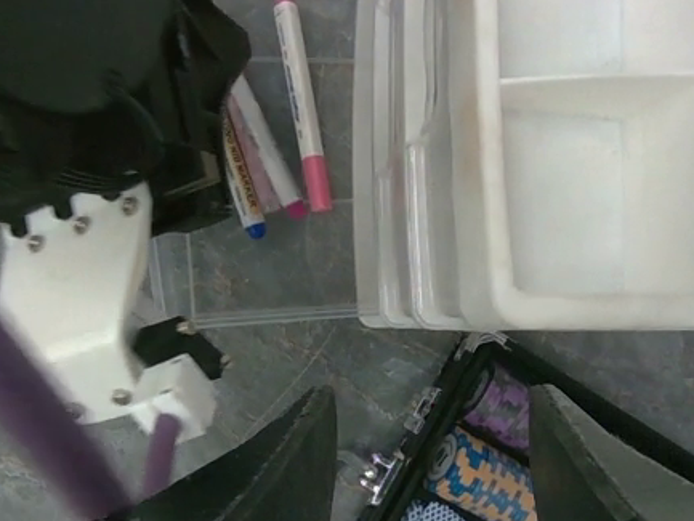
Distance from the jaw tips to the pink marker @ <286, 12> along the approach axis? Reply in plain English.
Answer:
The approach-axis offset between the TCP and the pink marker @ <286, 12> is 295 millimeters.
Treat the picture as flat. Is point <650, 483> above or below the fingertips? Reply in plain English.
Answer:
Point <650, 483> appears below the fingertips in the picture.
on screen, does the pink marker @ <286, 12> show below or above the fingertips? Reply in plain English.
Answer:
The pink marker @ <286, 12> appears above the fingertips in the photo.
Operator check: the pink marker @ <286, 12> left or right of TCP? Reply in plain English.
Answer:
To center on the pink marker @ <286, 12>, the arm must translate left.
